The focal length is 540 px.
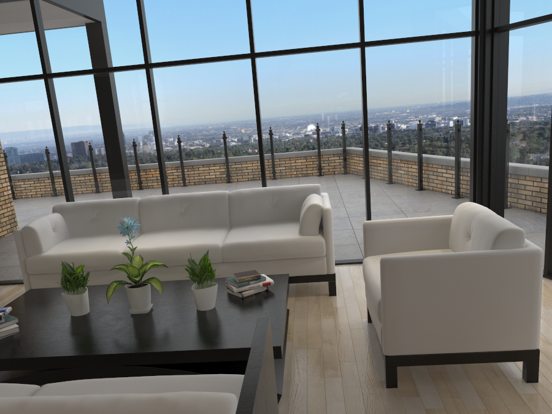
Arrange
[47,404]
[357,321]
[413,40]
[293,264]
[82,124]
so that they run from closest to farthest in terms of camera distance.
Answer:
[47,404] → [357,321] → [293,264] → [413,40] → [82,124]

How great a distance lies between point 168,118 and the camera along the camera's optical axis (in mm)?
5234

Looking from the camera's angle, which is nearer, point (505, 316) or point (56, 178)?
point (505, 316)

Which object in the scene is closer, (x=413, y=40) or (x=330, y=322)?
(x=330, y=322)

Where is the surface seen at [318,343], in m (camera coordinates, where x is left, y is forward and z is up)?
(-0.29, 3.58, -0.92)

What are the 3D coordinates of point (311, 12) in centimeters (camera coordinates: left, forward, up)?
(-32, 500, 172)

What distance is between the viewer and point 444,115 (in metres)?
5.09

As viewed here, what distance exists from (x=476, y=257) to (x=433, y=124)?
257 centimetres

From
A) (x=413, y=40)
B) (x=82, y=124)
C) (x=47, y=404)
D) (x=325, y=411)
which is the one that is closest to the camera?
(x=47, y=404)

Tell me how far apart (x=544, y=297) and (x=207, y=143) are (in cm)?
320

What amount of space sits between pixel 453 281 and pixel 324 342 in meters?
1.12

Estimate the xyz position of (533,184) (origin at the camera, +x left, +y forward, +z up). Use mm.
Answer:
(-2153, 4609, 184)

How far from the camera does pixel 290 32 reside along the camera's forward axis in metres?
5.03

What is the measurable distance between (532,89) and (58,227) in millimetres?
4226

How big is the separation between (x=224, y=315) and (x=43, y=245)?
2152 millimetres

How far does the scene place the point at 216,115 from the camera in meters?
5.20

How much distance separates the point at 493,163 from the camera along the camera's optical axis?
5008 millimetres

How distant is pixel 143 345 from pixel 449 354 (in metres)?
1.67

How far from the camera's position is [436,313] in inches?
112

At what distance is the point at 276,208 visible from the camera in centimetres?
496

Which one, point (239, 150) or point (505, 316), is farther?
point (239, 150)

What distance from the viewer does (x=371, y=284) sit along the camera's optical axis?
3.20 meters

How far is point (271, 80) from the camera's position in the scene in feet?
16.8
